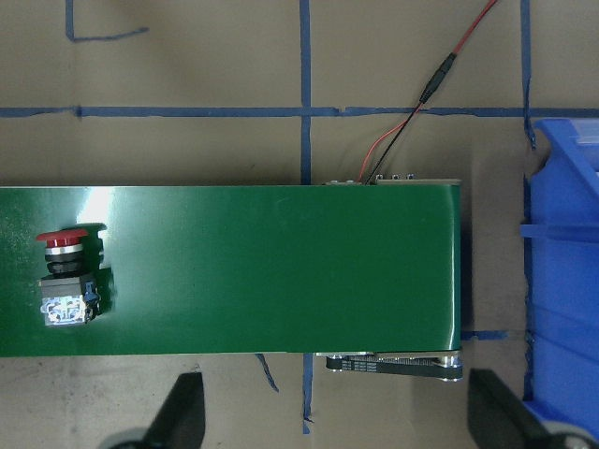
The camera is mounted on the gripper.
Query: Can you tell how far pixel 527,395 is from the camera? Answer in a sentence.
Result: The distance between the camera and pixel 527,395 comes out to 46.5cm.
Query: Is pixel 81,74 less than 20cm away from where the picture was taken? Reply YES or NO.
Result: NO
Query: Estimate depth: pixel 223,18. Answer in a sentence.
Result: Relative to the camera, pixel 223,18 sits at a depth of 45.0cm.
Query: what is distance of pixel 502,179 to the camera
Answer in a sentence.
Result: Relative to the camera, pixel 502,179 sits at a depth of 46.2cm.
